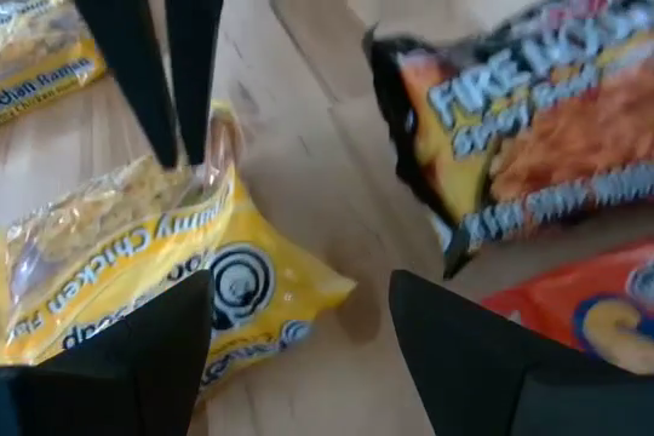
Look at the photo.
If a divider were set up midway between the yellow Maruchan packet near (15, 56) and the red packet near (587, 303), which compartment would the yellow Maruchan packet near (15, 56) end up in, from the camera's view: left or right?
left
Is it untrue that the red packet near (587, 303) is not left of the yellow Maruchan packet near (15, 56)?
no
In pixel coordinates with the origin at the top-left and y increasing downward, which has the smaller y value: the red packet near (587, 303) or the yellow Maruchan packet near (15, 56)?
the yellow Maruchan packet
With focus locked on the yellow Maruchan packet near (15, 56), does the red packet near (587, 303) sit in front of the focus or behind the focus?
in front of the focus
